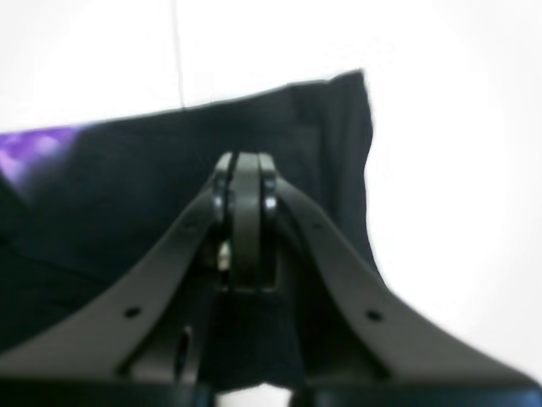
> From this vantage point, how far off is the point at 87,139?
Approx. 20.2 centimeters
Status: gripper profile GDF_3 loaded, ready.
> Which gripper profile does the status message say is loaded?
The loaded gripper profile is GDF_3.
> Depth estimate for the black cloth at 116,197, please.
Approx. 18.7 centimeters
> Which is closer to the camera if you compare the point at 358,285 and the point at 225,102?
The point at 358,285
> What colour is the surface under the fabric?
White
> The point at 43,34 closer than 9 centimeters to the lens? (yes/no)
No
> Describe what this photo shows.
A piece of dark fabric is spread out on a plain white surface, with a purple patch near the left edge. A black gripper reaches in from the bottom of the picture, over the fabric. The image is somewhat blurry.
